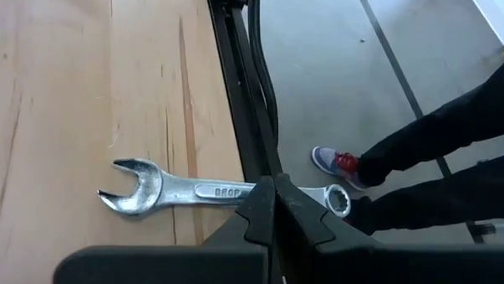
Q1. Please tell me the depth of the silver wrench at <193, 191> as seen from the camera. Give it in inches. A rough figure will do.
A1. Roughly 4 inches

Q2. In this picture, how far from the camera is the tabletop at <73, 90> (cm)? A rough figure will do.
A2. Roughly 11 centimetres

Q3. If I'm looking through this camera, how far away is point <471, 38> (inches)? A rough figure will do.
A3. Roughly 83 inches

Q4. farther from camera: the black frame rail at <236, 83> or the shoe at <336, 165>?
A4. The shoe

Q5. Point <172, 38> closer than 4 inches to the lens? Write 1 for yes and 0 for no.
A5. 0

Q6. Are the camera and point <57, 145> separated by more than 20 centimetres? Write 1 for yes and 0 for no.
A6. 0

